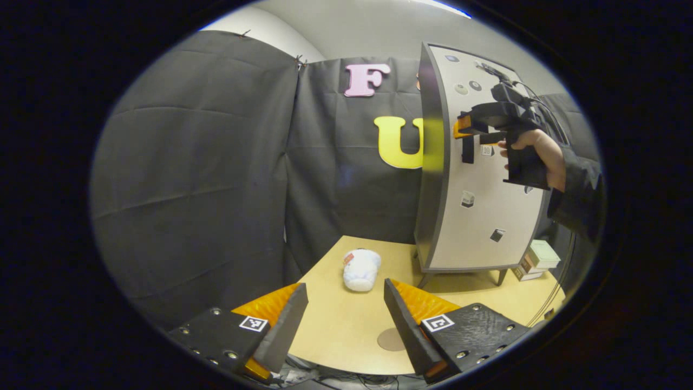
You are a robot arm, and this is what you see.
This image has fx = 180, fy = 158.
Checking: how far is the spot at pixel 223,169 from my camera right now (mm)?

~341 millimeters.

Can you tell if the spot at pixel 202,214 is more than 600 millimeters away from the camera?

Nope.

Depth comparison between the spot at pixel 293,241 and the spot at pixel 316,95: which is farther?

The spot at pixel 293,241.

Quick one: the spot at pixel 228,205 or the spot at pixel 287,208, which is farther out from the camera?

The spot at pixel 287,208.

Quick one: depth of the spot at pixel 272,262 (mm)?

~494 millimeters.

How distant is the spot at pixel 228,205 from the spot at pixel 316,95 (mm)?

~446 millimeters.

Now find how far the spot at pixel 293,241 is from the spot at pixel 202,214. (in mm)

~331 millimeters.

What's the length of the vector from the spot at pixel 272,262 to the spot at pixel 287,208 (mm)?

~213 millimeters.

